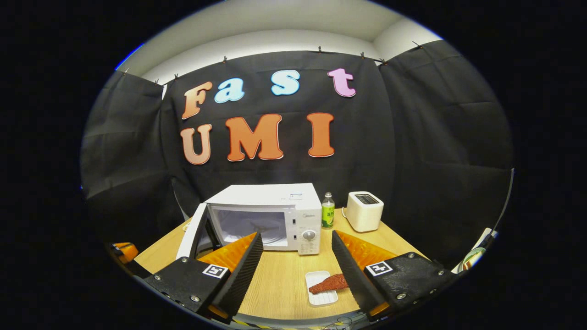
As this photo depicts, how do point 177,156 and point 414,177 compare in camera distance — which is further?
point 177,156

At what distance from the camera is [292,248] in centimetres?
49.0

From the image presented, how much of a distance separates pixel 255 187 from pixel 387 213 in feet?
3.48

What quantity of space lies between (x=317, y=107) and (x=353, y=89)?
1.150 ft

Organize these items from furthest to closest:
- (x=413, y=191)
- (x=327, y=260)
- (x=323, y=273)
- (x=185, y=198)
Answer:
(x=185, y=198)
(x=413, y=191)
(x=327, y=260)
(x=323, y=273)

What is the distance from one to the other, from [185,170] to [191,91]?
2.455ft

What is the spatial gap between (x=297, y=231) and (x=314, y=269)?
178 millimetres

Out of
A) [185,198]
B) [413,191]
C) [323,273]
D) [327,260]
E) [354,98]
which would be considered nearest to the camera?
[323,273]

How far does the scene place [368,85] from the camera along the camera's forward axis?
2.773ft

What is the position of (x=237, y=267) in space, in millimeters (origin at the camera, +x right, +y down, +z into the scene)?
(-43, 84, 78)

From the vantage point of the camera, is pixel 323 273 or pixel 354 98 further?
pixel 354 98

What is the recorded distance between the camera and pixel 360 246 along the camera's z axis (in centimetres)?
10.6

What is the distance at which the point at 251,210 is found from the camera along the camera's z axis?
1.509ft

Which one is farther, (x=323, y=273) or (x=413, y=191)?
(x=413, y=191)

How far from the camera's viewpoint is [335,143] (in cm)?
91.7

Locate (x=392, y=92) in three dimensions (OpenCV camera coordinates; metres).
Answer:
(0.781, -0.692, 0.828)

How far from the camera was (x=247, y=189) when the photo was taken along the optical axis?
2.211 ft

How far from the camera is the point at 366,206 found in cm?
57.1

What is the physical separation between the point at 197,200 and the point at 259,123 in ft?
3.03

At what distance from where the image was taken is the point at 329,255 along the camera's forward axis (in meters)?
0.46

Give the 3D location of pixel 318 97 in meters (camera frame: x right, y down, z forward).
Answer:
(0.153, -0.529, 0.851)

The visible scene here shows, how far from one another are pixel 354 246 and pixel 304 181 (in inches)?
33.20

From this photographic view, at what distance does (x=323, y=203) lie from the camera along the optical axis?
669 millimetres
